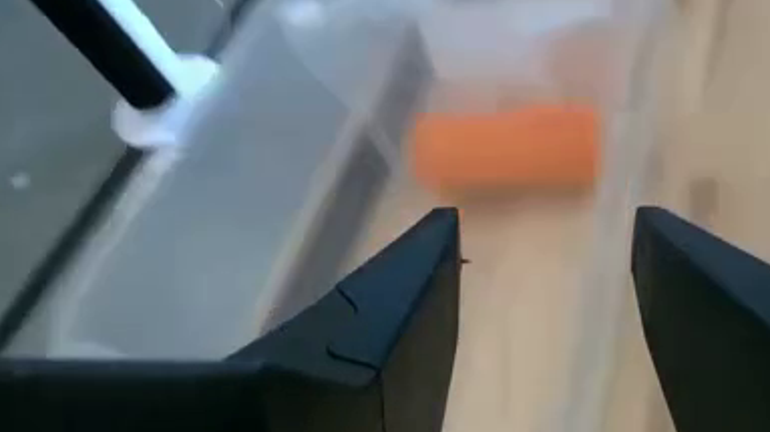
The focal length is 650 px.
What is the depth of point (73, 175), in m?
1.514
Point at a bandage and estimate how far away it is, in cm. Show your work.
Pixel: (505, 145)
Edges: (413, 152), (600, 143)
Size in pixels = √((600 - 413)² + (152 - 143)²) = 187 px
Actual size ≈ 11.3 cm
Depth = focal length × actual size / size in pixels = 650 × 11.3 / 187 = 39.3 cm
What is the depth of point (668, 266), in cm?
8.7
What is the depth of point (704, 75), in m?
0.423
